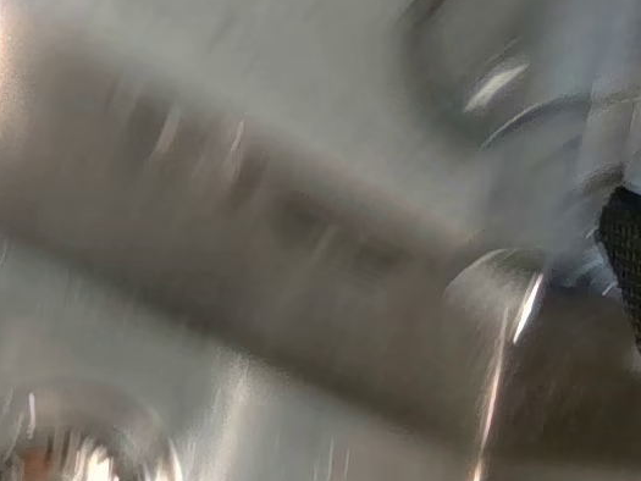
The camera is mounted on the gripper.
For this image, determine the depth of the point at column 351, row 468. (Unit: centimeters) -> 43.9 cm
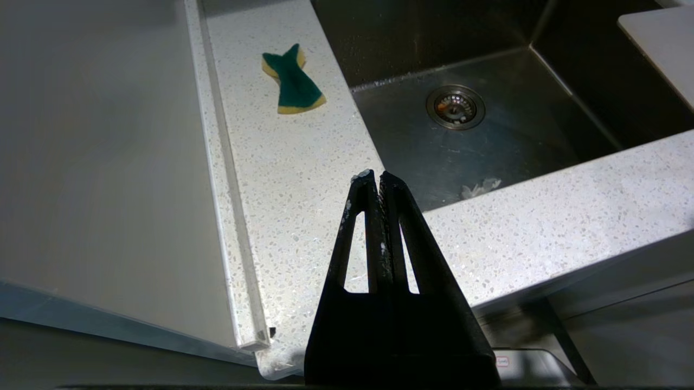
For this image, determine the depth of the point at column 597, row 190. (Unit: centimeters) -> 35.0 cm
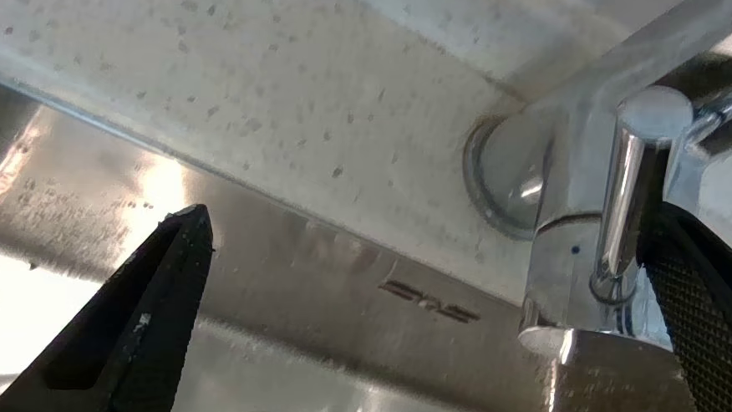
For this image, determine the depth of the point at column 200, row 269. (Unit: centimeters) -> 10.8 cm
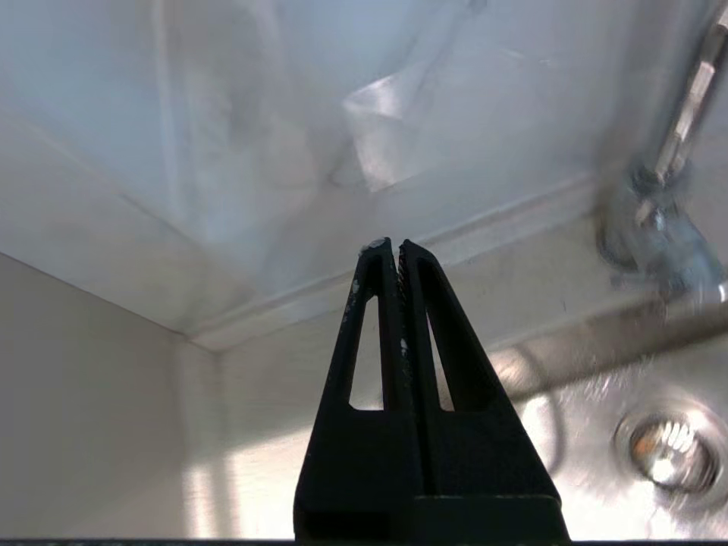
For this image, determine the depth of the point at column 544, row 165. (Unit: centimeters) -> 34.2 cm
